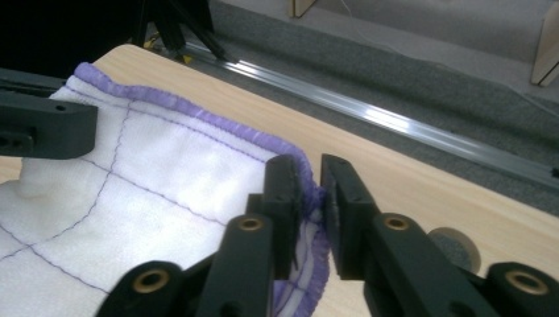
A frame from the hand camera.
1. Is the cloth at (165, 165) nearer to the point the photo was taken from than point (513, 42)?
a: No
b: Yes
b
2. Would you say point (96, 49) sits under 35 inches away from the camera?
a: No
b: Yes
a
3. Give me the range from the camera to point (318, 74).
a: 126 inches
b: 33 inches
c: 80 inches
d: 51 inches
d
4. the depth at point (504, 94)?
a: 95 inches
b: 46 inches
b
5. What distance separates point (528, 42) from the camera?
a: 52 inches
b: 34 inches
a
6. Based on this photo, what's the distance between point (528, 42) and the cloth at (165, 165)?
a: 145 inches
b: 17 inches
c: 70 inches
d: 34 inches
c
